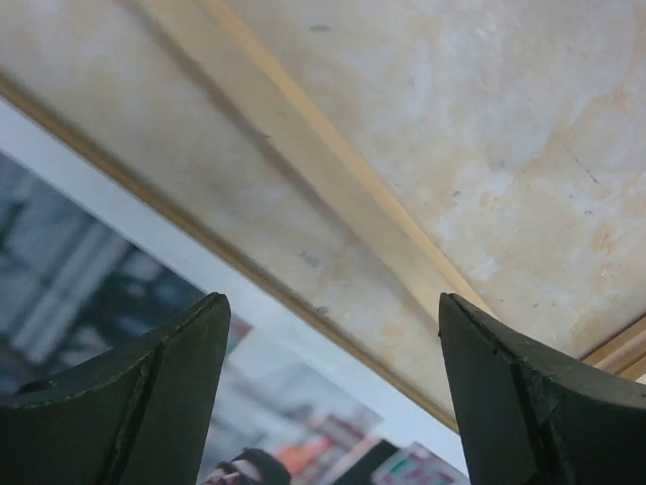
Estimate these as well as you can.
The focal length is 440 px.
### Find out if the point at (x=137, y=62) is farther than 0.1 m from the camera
yes

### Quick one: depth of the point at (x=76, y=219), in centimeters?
17.7

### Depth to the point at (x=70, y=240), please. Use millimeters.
180

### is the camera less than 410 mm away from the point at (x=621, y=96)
yes

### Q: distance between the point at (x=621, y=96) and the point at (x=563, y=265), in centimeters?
7.4

